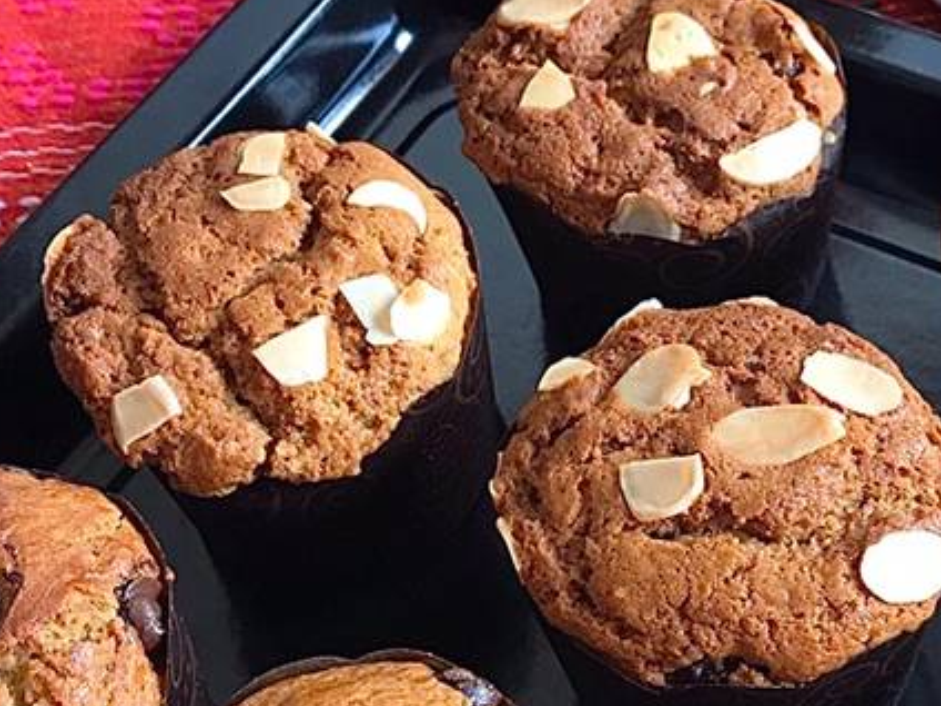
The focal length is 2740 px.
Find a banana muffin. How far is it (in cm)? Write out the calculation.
Location: (262, 309)
Edge pixels: (54, 354), (471, 265)
Size in the image = sqrt((471 - 54)^2 + (354 - 265)^2) = 426 px
True size: about 6.5 cm
Distance = focal length * true size / size in the image = 2740 * 6.5 / 426 = 41.8 cm
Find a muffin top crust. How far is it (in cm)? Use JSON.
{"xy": [731, 496], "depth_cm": 39.5}
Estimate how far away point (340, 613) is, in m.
0.44
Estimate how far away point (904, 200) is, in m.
0.49
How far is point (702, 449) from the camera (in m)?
0.40
